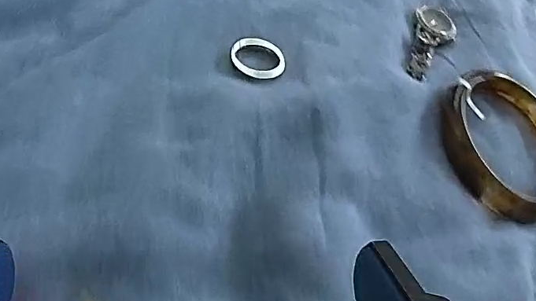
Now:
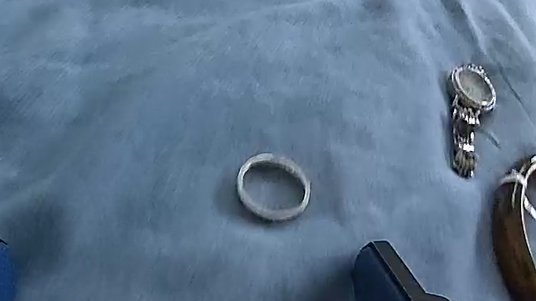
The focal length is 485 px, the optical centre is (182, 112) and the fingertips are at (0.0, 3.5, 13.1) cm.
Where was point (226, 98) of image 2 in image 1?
[227, 4]
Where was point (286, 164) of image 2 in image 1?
[269, 47]
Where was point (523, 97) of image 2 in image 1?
[482, 35]
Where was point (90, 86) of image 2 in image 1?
out of view
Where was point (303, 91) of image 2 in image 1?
[286, 5]
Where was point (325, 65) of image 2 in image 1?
out of view
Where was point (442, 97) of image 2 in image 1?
[406, 25]
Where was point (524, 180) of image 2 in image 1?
[469, 86]
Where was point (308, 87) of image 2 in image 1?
[290, 3]
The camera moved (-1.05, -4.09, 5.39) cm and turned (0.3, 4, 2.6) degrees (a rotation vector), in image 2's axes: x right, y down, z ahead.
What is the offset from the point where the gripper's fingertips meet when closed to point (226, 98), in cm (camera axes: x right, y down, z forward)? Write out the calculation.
Match in image 1: (227, 4)
Lens distortion: small
Corrected for the turn = (227, 4) rotated by (-0.3, -4, -2.6) degrees = (188, 6)
Shift in y = 6 - 98 = -92 px
Pixels from centre = 6 - 112 = -106 px
Depth = (focal length · move down - pixels from centre · move ahead) / shift = (485 · (-4.09) - (-106) · 5.39) / (-92) = (-1983.65 - (-571.34)) / (-92) = -1412.31 / (-92) = 15.4 cm
Right of the camera = (x - centre x) · depth / focal length = (226 - 182) · 15.4 / 485 = 1.4 cm
Down from the camera = (y - centre y) · depth / focal length = (98 - 112) · 15.4 / 485 = -0.4 cm
From the fingertips = (right, down, depth) - fingertips = (1.4, -0.4, 15.4) - (0.0, 3.5, 13.1) = (1.4, -3.9, 2.3) cm
Would closing now pinch that exact spot? no
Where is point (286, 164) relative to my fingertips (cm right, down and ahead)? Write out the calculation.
Match in image 1: (269, 47)
Lens distortion: small
Corrected for the turn = (269, 47) rotated by (-0.3, -4, -2.6) degrees = (231, 47)
Shift in y = 47 - 164 = -117 px
Pixels from centre = 47 - 112 = -65 px
Depth = (focal length · move down - pixels from centre · move ahead) / shift = (485 · (-4.09) - (-65) · 5.39) / (-117) = (-1983.65 - (-350.35)) / (-117) = -1633.3 / (-117) = 14.0 cm
Right of the camera = (x - centre x) · depth / focal length = (286 - 182) · 14.0 / 485 = 3.0 cm
Down from the camera = (y - centre y) · depth / focal length = (164 - 112) · 14.0 / 485 = 1.5 cm
From the fingertips = (right, down, depth) - fingertips = (3.0, 1.5, 14.0) - (0.0, 3.5, 13.1) = (3.0, -2.0, 0.9) cm
Would closing now pinch that exact spot? maybe
